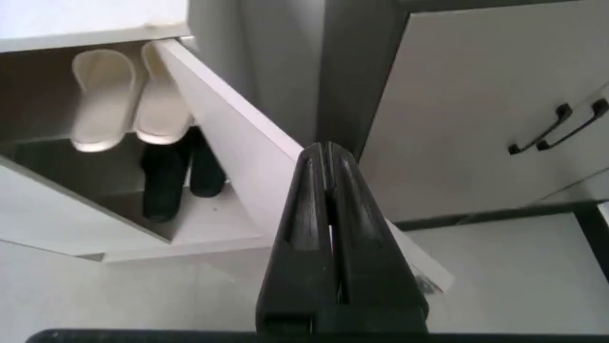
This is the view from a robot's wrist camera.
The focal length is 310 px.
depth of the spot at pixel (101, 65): 0.479 metres
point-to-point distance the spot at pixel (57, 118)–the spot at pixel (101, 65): 0.111 metres
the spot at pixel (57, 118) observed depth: 0.486 metres
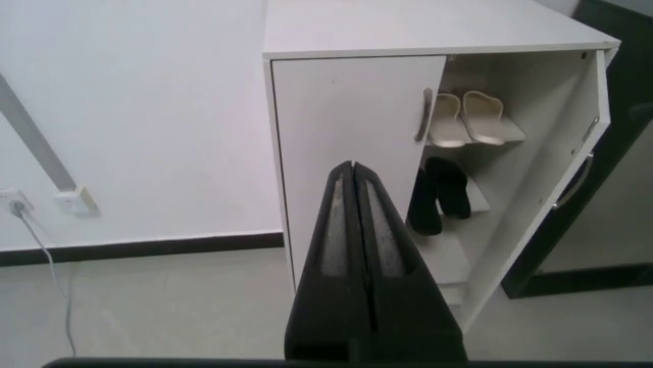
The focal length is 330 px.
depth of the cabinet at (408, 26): 0.446 metres
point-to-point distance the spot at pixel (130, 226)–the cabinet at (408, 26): 0.892 metres
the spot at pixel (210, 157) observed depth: 0.809 metres
